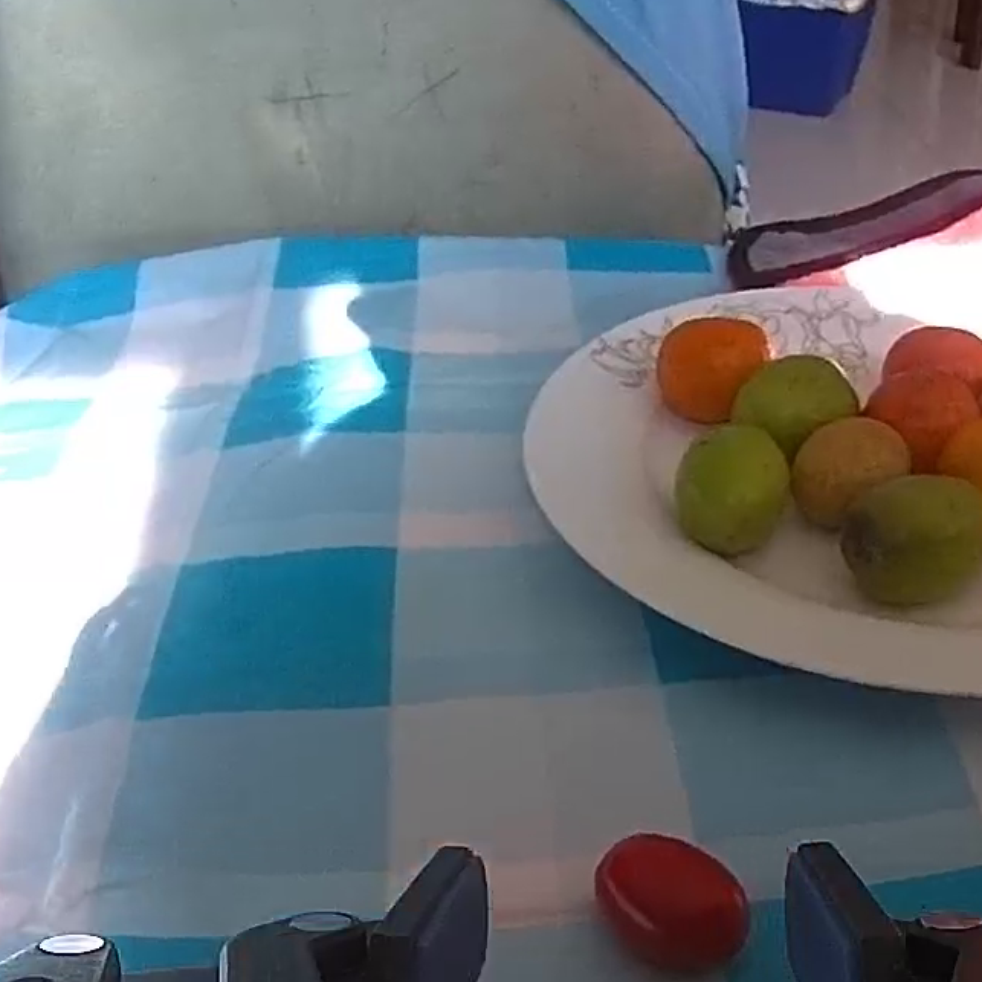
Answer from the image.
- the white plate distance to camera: 29.5 centimeters
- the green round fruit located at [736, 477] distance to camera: 25.8 centimeters
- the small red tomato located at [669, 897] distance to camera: 18.4 centimeters
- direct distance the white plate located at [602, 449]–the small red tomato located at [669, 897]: 14.2 centimeters
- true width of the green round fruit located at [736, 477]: 2.6 centimeters
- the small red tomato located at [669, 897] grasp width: 2.7 centimeters
